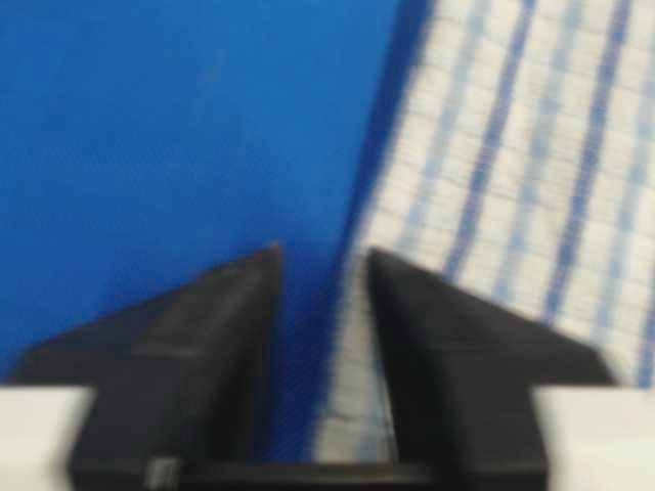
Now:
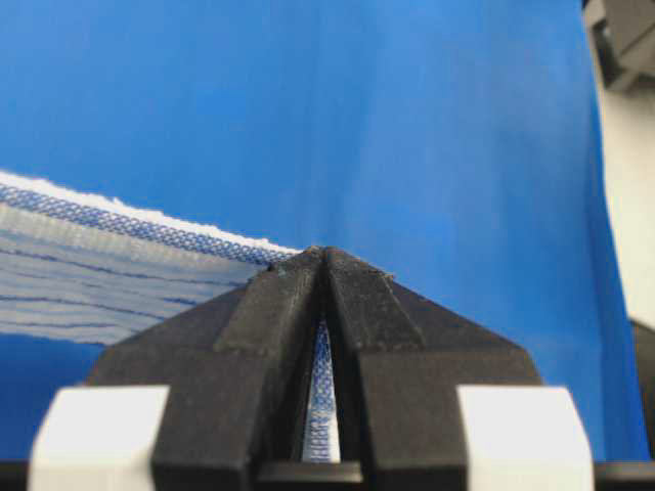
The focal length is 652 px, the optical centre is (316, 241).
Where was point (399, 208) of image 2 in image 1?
out of view
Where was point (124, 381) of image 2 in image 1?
on the gripper
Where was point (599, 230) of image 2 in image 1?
out of view
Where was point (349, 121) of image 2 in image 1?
out of view
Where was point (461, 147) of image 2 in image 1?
out of view
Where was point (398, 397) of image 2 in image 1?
on the gripper
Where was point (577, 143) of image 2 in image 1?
out of view
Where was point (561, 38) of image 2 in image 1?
out of view
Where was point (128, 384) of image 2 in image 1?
on the gripper
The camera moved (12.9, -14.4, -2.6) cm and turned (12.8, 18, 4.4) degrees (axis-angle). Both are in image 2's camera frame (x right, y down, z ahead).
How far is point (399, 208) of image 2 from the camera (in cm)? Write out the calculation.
In image 1: out of view, so can't triangulate
Depth ≈ 36.3 cm
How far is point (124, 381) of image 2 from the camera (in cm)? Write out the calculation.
In image 1: it moves with the camera, so can't triangulate
Depth ≈ 8.9 cm
